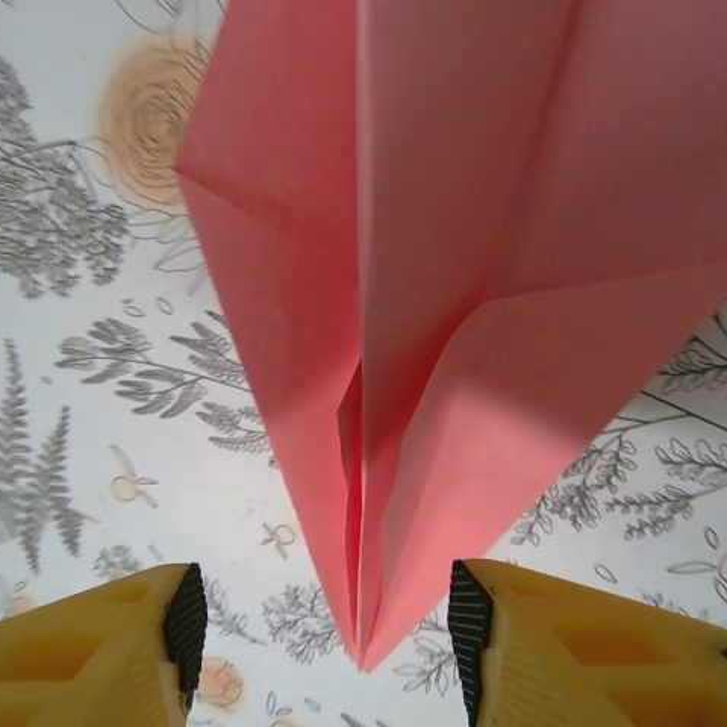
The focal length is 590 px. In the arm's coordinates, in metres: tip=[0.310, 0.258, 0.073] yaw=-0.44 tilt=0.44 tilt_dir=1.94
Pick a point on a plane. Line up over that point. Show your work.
Plane: pixel (468, 226)
Where the gripper would land: (376, 512)
Offset right in the picture ≈ 0.017 m
Offset up in the picture ≈ 0.058 m
Picture right, in the arm's axes = (cos(yaw), sin(yaw)) = (cos(-0.44), sin(-0.44)) = (0.905, -0.426)
Picture up, in the arm's axes = (-sin(yaw), cos(yaw)) = (0.426, 0.905)
Move = offset right * picture right + offset up * picture up = 0.017 * (0.905, -0.426) + 0.058 * (0.426, 0.905) = (0.040, 0.045) m
Goal = tip + move = (0.310, 0.258) + (0.040, 0.045) = (0.350, 0.303) m
Length of the move = sqrt(0.040^2 + 0.045^2) = 0.060 m
Lined up to begin with (within 0.02 m)? 0.060 >= 0.02, so no
